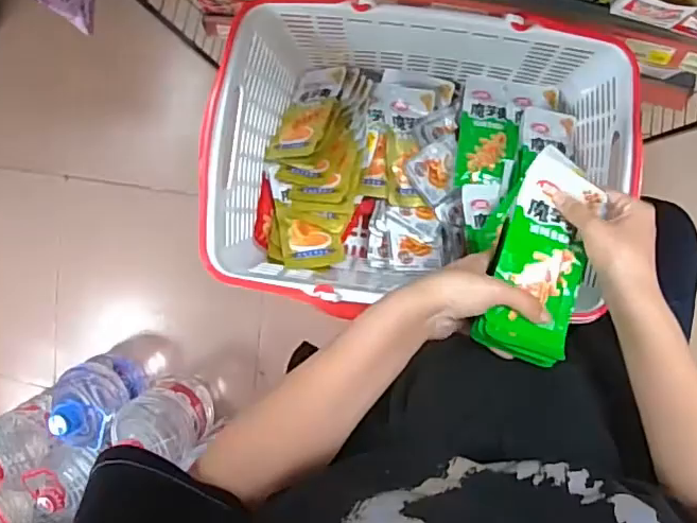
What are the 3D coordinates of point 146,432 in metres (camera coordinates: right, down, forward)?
(-0.377, 0.314, 1.139)

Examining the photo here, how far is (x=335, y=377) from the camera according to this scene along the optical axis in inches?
16.66

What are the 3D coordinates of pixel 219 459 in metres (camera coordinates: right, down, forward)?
(-0.082, 0.122, 0.387)

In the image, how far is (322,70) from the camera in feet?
2.777

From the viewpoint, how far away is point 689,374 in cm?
40.0

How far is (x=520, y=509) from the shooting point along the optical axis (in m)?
0.300

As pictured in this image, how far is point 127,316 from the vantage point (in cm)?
148.2

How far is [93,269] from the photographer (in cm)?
144.1

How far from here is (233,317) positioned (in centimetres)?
143.2

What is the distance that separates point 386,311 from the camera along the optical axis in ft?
1.491

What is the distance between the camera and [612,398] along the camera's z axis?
497 mm
